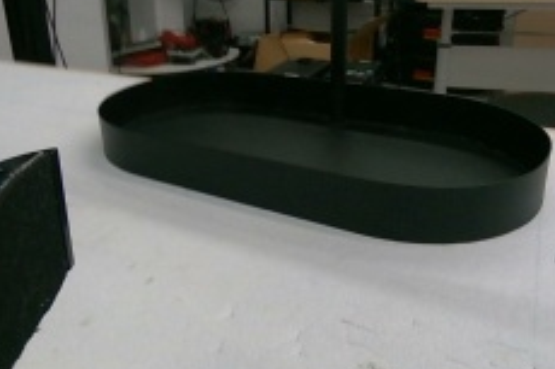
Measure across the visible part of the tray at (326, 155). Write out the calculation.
Real size ≈ 25.2 cm
Opposite edges: (102, 128), (545, 183)
Size in the image = √((545 - 102)² + (183 - 128)²) = 446 px
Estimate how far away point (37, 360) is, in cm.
18.2
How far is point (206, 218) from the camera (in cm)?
27.6
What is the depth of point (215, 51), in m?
2.97
